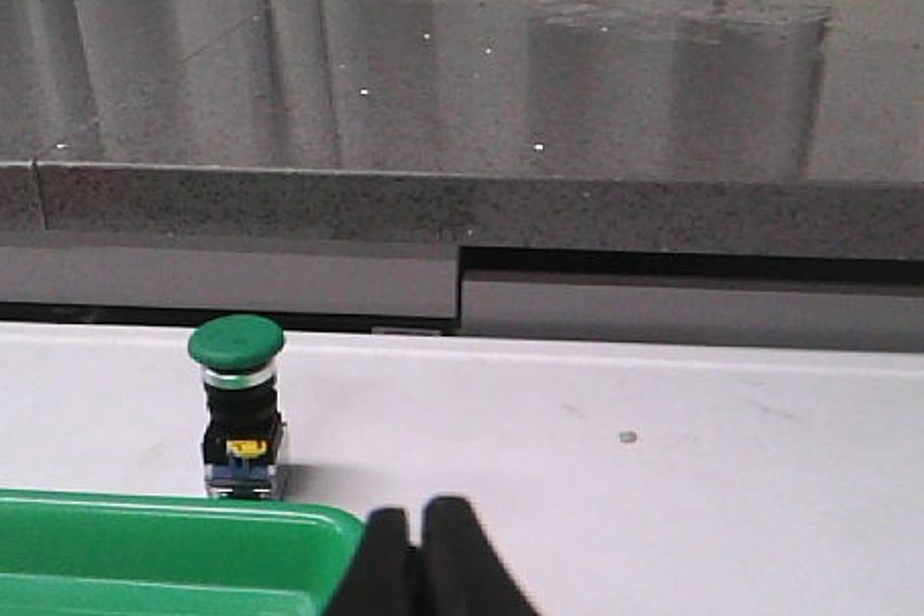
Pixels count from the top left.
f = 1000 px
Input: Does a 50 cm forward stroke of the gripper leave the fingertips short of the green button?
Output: no
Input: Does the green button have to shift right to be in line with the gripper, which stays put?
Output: yes
